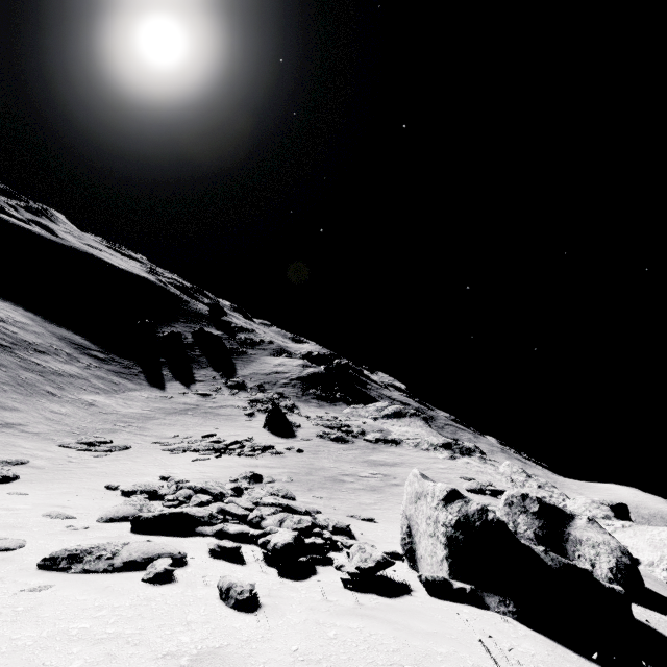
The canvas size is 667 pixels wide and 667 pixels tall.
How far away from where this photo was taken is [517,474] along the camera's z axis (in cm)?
2362

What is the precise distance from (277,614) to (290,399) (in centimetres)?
3649

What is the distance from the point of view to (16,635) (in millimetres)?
3420

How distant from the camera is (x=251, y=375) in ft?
153

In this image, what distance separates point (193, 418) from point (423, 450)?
813 inches

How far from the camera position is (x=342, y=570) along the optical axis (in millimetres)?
5762

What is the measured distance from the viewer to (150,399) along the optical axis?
33594 mm

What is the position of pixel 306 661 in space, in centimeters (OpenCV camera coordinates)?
(-27, 332, 338)

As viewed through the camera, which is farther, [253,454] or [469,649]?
[253,454]

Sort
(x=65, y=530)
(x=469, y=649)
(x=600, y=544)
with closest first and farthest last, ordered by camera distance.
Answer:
(x=469, y=649)
(x=65, y=530)
(x=600, y=544)

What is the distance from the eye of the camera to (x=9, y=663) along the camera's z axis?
2986 mm

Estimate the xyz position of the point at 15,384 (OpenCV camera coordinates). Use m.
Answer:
(-23.49, 3.73, 24.61)

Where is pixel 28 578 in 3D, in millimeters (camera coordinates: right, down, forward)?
(-4402, 3545, 4816)

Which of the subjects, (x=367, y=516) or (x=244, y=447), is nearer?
(x=367, y=516)

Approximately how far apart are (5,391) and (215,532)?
25274 millimetres

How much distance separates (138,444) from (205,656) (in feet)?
74.1

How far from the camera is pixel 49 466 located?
15781mm

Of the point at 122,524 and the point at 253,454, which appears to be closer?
the point at 122,524

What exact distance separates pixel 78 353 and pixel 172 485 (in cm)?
3327

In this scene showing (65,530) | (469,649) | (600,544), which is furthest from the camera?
(600,544)

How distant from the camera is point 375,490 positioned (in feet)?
55.4

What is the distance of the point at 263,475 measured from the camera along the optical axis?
649 inches

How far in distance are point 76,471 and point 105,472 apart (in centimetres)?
129
